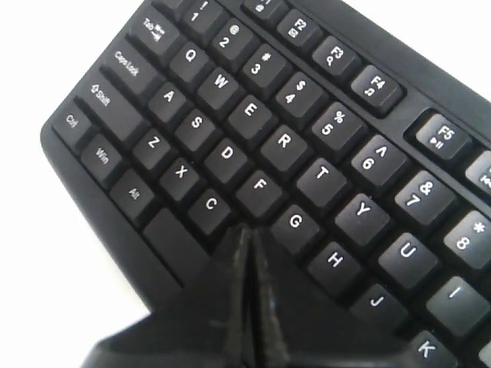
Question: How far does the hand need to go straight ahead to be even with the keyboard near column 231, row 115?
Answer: Roughly 5.0 cm.

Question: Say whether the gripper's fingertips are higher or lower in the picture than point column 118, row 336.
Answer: Higher.

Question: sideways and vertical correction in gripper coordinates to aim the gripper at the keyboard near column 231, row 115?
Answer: Left by 0.7 cm, up by 4.0 cm.

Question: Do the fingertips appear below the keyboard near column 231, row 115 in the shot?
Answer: Yes.

